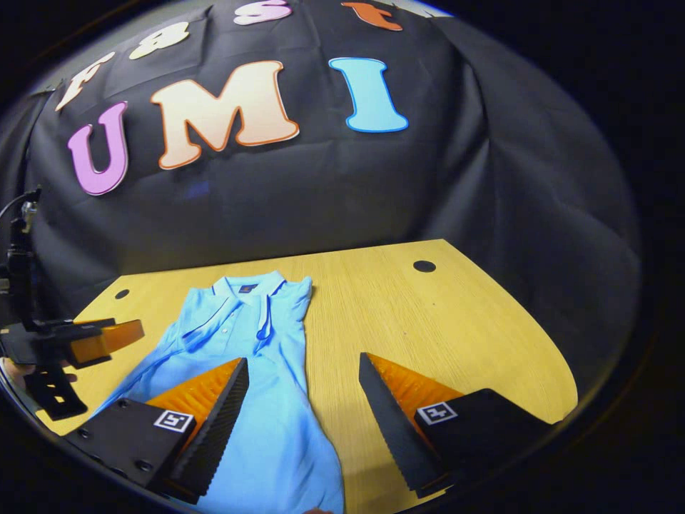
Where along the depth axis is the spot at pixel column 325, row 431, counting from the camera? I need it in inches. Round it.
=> 7 inches, roughly.
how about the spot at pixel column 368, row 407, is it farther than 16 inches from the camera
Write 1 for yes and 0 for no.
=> 0
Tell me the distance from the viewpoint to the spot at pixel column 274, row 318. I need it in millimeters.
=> About 370 millimeters.
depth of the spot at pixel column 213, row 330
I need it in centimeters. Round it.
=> Roughly 33 centimeters.
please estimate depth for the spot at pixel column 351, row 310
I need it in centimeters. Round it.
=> 39 centimeters from the camera.
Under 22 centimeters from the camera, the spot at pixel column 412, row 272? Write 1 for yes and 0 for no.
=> 0
